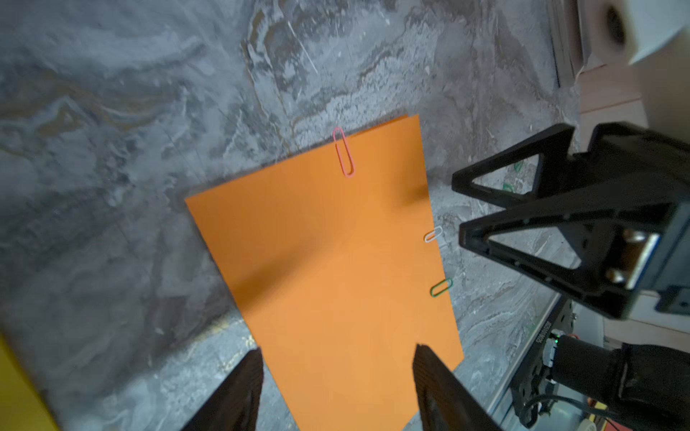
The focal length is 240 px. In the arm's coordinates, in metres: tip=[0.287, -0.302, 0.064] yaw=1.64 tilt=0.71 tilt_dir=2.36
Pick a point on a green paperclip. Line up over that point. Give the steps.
Green paperclip: pixel (441, 288)
Going straight down, the gripper lands at: (292, 314)
Gap right in the image ≈ 0.137 m
Gap up in the image ≈ -0.007 m (as if seen from straight overhead; perspective puts the point's pixel above the landing spot)
Image right, in the arm's axes = (cos(yaw), sin(yaw)) = (cos(1.64), sin(1.64)) = (-0.069, 0.998)
Image up, in the arm's axes = (-sin(yaw), cos(yaw)) = (-0.998, -0.069)
Move = gap right × image right + gap up × image up = 0.137 × (-0.069, 0.998) + (-0.007) × (-0.998, -0.069) = (-0.002, 0.137) m
New position = tip + move = (0.287, -0.302) + (-0.002, 0.137) = (0.285, -0.165) m
Distance to move = √((-0.002)² + 0.137²) = 0.137 m
Lined up to begin with (within 0.02 m)? 0.137 ≥ 0.02, so no
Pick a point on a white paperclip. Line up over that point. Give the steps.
White paperclip: pixel (433, 234)
Going straight down, the gripper lands at: (292, 314)
Gap right in the image ≈ 0.122 m
Gap up in the image ≈ 0.038 m
Image right, in the arm's axes = (cos(yaw), sin(yaw)) = (cos(1.64), sin(1.64)) = (-0.069, 0.998)
Image up, in the arm's axes = (-sin(yaw), cos(yaw)) = (-0.998, -0.069)
Move = gap right × image right + gap up × image up = 0.122 × (-0.069, 0.998) + 0.038 × (-0.998, -0.069) = (-0.046, 0.119) m
New position = tip + move = (0.287, -0.302) + (-0.046, 0.119) = (0.241, -0.183) m
Distance to move = √((-0.046)² + 0.119²) = 0.128 m
Lined up to begin with (within 0.02 m)? 0.128 ≥ 0.02, so no
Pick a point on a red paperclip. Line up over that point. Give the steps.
Red paperclip: pixel (344, 151)
Going straight down, the gripper lands at: (292, 314)
Gap right in the image ≈ 0.033 m
Gap up in the image ≈ 0.089 m
Image right, in the arm's axes = (cos(yaw), sin(yaw)) = (cos(1.64), sin(1.64)) = (-0.069, 0.998)
Image up, in the arm's axes = (-sin(yaw), cos(yaw)) = (-0.998, -0.069)
Move = gap right × image right + gap up × image up = 0.033 × (-0.069, 0.998) + 0.089 × (-0.998, -0.069) = (-0.091, 0.027) m
New position = tip + move = (0.287, -0.302) + (-0.091, 0.027) = (0.196, -0.275) m
Distance to move = √((-0.091)² + 0.027²) = 0.095 m
Lined up to begin with (within 0.02 m)? 0.095 ≥ 0.02, so no
